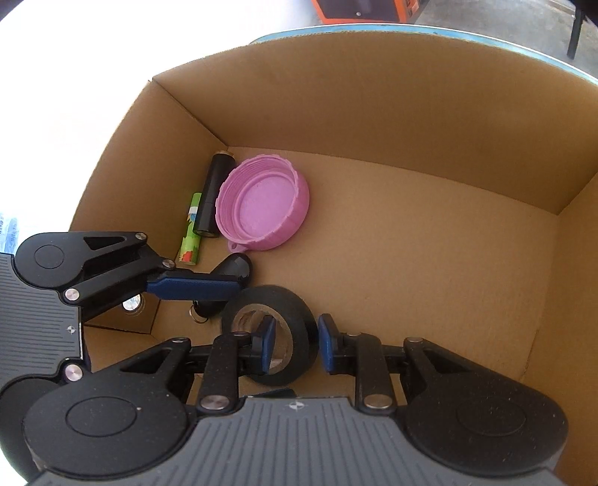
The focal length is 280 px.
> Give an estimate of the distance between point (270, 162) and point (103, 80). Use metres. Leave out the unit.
0.687
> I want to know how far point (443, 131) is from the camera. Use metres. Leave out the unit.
0.110
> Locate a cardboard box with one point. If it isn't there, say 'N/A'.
(374, 94)
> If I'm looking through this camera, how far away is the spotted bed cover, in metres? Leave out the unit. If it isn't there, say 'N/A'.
N/A
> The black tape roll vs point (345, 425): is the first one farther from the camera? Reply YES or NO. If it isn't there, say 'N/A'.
YES
